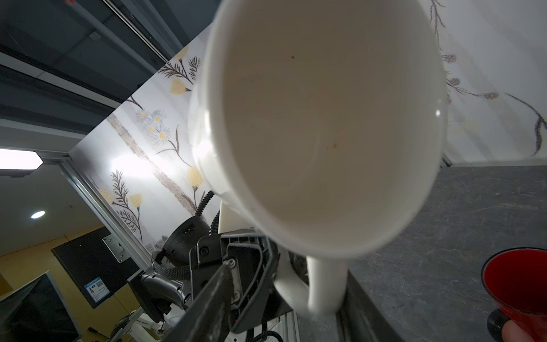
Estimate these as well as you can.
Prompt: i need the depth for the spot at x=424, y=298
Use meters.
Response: about 0.394 m

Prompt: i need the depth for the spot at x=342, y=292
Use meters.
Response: about 0.075 m

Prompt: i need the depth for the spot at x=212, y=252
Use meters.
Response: about 0.168 m

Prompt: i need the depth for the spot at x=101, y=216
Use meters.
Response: about 0.666 m

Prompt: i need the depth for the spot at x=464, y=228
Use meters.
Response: about 0.449 m

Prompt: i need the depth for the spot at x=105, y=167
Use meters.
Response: about 0.700 m

